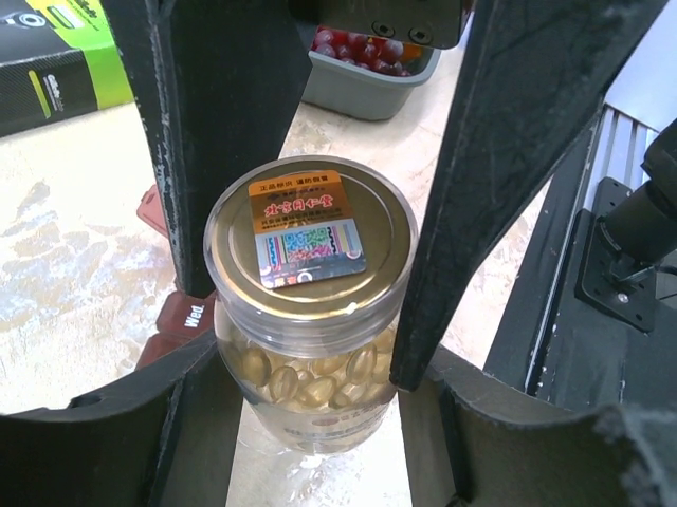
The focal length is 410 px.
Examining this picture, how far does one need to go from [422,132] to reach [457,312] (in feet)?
0.714

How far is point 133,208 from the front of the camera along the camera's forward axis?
299mm

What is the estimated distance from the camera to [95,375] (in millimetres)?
231

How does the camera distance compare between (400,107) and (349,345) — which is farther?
(400,107)

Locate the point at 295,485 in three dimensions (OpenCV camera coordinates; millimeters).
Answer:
(-27, 126, 226)

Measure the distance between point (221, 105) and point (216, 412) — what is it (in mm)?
72

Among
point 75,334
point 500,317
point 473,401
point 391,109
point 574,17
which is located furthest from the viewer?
point 391,109

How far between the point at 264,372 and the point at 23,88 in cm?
32.6

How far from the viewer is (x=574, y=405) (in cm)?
29.6

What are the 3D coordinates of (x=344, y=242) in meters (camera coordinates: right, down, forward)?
(0.000, -0.003, 0.074)

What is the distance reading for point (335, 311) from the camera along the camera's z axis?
68mm

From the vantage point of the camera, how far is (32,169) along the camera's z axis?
0.295m

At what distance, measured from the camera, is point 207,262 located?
2.96 inches

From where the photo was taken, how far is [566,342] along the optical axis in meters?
0.329

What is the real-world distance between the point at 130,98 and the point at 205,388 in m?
0.346

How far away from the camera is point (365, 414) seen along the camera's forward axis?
0.325 ft

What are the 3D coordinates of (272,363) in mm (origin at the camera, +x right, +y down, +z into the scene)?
(-15, 23, 87)

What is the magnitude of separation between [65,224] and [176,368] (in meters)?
0.248

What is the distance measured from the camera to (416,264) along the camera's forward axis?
69 millimetres

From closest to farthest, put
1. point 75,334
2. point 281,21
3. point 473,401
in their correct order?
point 473,401 → point 281,21 → point 75,334

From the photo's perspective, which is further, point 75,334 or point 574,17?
point 75,334

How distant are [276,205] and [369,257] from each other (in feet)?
0.067
